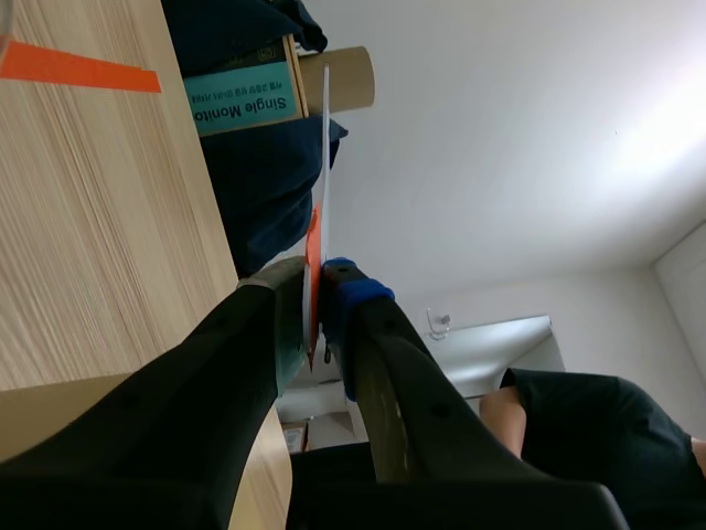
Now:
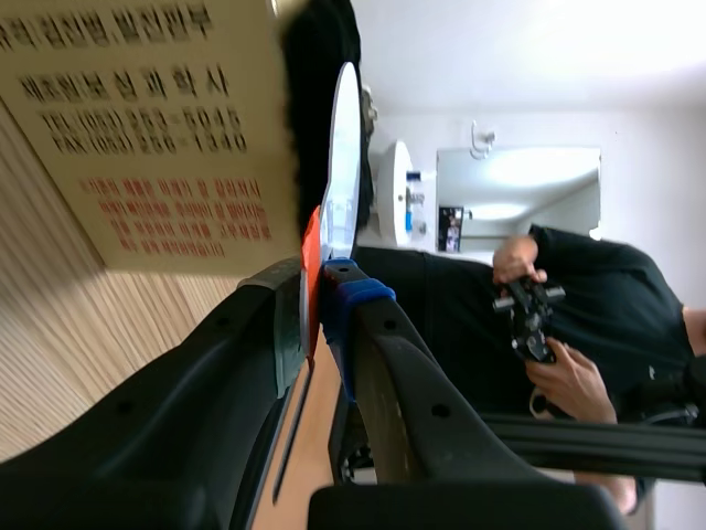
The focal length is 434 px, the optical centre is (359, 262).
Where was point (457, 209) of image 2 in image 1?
hidden
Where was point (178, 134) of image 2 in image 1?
out of view
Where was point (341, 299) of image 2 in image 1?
on the gripper
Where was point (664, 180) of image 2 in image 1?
[615, 334]
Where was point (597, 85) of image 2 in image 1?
[528, 263]
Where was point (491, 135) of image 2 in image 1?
[446, 317]
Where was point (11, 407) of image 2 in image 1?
out of view
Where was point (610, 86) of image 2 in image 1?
[540, 262]
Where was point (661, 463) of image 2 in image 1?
out of view
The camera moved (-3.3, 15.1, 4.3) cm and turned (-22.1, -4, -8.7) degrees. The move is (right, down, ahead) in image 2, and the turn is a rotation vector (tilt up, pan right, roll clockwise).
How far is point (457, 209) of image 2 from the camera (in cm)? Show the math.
Match in image 1: hidden, so can't triangulate
Depth ≈ 324.3 cm
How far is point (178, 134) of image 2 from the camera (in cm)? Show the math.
Match in image 1: out of view, so can't triangulate
Depth ≈ 13.8 cm
